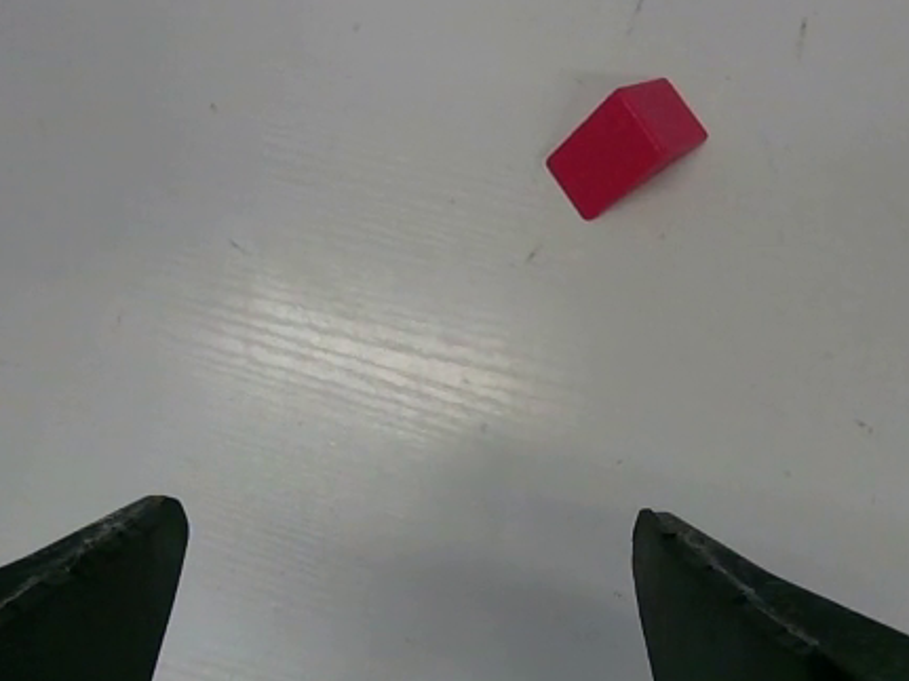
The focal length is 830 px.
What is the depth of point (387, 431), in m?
0.324
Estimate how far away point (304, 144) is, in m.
0.327
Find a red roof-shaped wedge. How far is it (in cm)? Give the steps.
Location: (644, 127)
Opposite edges: (562, 184), (683, 100)
Size in pixels = √((683 − 562)² + (184 − 100)²) = 147 px
Physical size ≈ 5.5 cm
Distance from the camera = focal length × physical size / size in pixels = 830 × 5.5 / 147 = 31.1 cm
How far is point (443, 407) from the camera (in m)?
0.323
